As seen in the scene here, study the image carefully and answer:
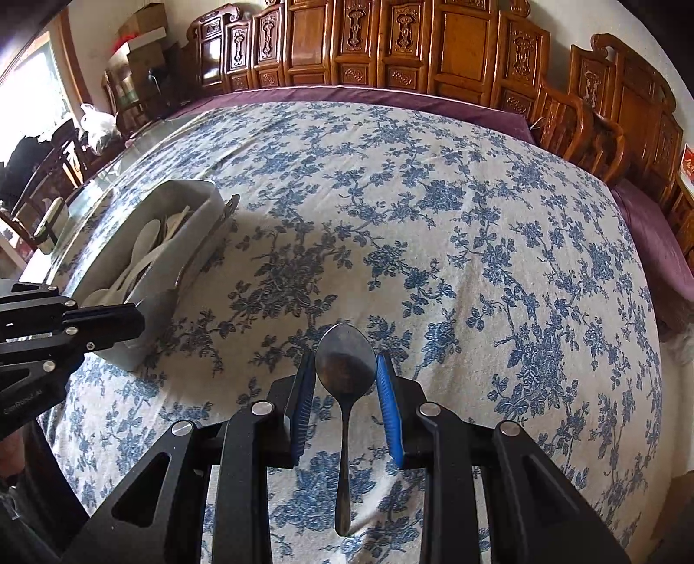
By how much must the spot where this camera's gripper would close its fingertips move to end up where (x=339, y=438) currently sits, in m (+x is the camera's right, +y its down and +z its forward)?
(-0.005, 0.059, 0.028)

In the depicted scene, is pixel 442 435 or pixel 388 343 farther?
pixel 388 343

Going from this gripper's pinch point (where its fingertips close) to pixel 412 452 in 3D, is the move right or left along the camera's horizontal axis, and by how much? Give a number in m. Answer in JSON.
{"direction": "right", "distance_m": 0.018}

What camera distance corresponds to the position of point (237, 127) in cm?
45.3

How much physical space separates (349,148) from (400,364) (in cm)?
31.0

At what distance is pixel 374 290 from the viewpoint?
0.713ft

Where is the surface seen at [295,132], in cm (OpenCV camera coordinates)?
(-8.6, -27.7, 39.7)

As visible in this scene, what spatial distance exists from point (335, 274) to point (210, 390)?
142mm

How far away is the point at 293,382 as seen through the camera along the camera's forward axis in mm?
94

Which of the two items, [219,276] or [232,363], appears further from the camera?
[219,276]

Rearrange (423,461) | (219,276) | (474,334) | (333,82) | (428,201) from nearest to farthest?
(423,461) → (474,334) → (219,276) → (428,201) → (333,82)

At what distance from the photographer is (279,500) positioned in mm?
135

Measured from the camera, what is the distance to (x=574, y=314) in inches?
7.37

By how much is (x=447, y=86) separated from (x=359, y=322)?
3.591 feet

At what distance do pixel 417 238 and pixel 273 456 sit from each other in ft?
0.736

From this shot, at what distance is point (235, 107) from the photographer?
0.543m

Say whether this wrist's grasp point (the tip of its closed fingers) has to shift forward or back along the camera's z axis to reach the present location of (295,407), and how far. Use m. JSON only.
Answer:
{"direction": "back", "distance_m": 0.048}

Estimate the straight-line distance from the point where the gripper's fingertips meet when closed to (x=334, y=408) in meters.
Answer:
0.059

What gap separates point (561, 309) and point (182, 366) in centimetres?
34.5

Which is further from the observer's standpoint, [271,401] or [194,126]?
[194,126]

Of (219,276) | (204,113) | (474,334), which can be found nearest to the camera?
(474,334)

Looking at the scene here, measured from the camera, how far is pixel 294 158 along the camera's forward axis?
0.342 metres

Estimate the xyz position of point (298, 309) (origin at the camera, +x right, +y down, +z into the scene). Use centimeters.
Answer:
(-3.7, 1.4, 21.2)

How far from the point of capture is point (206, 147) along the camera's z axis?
416 mm

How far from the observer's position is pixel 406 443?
0.067 m

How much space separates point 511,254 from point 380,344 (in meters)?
0.165

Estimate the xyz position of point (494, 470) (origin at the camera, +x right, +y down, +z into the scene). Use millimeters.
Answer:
(43, 51, 55)
